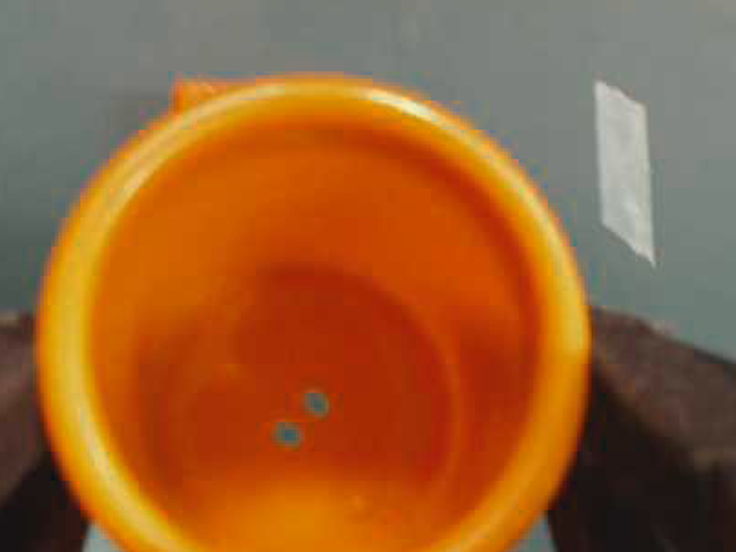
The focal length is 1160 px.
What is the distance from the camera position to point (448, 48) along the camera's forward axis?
28.9 centimetres

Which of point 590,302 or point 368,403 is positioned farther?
point 590,302

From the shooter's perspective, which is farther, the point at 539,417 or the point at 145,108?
the point at 145,108

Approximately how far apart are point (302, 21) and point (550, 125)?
0.066 meters

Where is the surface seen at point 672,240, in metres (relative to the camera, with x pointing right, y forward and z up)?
(0.072, 0.282, 0.008)

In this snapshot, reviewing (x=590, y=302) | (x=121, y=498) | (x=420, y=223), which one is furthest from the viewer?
(x=590, y=302)

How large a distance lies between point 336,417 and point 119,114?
0.143 metres

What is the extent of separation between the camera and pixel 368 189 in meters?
0.137

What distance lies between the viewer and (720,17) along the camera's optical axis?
0.973 feet

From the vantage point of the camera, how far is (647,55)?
0.292m

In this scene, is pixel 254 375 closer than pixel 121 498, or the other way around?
pixel 121 498

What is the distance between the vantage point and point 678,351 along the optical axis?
0.388 ft

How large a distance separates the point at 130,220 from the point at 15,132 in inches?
6.61

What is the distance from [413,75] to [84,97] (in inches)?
3.16

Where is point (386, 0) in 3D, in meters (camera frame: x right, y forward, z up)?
(0.005, 0.290, 0.069)

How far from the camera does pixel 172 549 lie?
0.351ft

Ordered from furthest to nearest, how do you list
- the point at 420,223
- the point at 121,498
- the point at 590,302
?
the point at 590,302, the point at 420,223, the point at 121,498

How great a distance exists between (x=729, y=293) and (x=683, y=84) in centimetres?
5.3

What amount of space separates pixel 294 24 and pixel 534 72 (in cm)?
6.0

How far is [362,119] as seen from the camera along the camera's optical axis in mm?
125

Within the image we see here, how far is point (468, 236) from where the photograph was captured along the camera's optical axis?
134mm

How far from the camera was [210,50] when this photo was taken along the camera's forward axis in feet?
0.930

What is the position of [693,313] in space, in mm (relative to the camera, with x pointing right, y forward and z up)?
(76, 278, -9)
